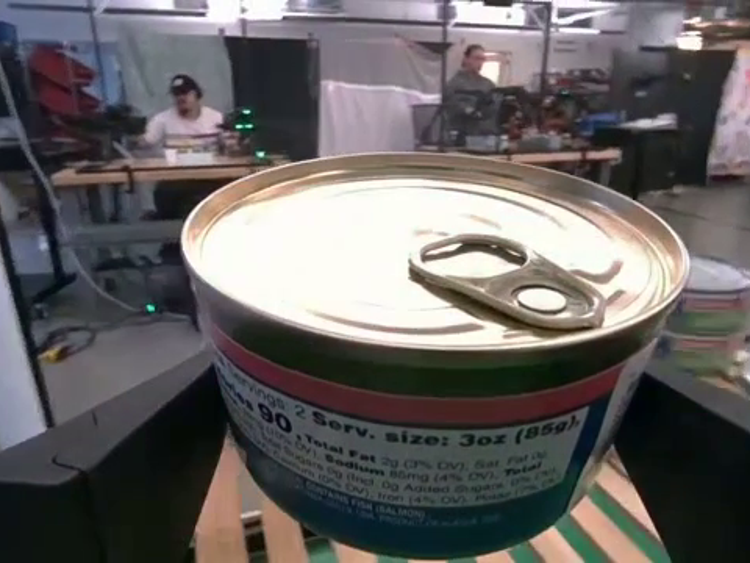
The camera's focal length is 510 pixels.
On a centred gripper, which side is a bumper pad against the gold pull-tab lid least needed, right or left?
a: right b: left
b
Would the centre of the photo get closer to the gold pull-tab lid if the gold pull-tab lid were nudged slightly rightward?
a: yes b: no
b
